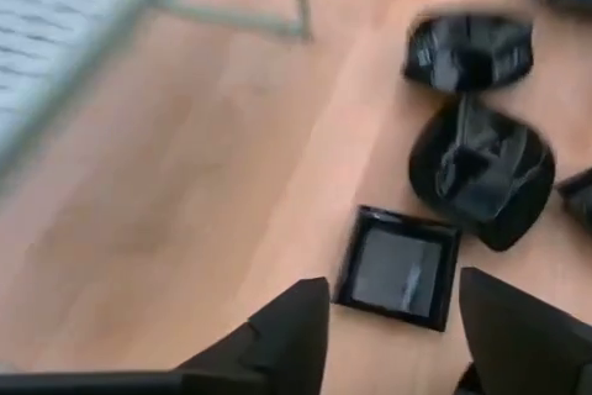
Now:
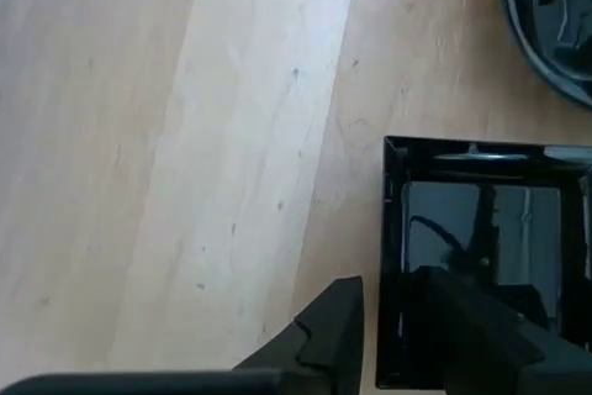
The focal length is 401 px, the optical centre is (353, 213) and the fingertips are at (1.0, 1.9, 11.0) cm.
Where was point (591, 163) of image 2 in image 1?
[450, 233]
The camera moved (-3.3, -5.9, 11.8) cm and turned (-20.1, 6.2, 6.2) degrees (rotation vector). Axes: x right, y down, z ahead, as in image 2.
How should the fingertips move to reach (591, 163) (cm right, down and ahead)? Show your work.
In image 1: (450, 233)
Lens distortion: small
Without the rotation = (450, 233) rotated by (20.1, -6.2, -6.2) degrees = (402, 81)
Disparity in x = 402 - 591 = -189 px
Pixels from centre = 402 - 353 = 49 px
Depth = (focal length * move right - pixels from centre * move ahead) / disparity = (401 * (-3.3) - 49 * 11.8) / (-189) = (-1323.3 - 578.2) / (-189) = -1901.5 / (-189) = 10.1 cm
Right of the camera = (x - centre x) * depth / focal length = (591 - 353) * 10.1 / 401 = 6.0 cm
Down from the camera = (y - centre y) * depth / focal length = (163 - 213) * 10.1 / 401 = -1.3 cm
From the fingertips = (right, down, depth) - fingertips = (6.0, -1.3, 10.1) - (1.0, 1.9, 11.0) = (5.0, -3.2, -0.9) cm
Is that point where the fingertips would close? no
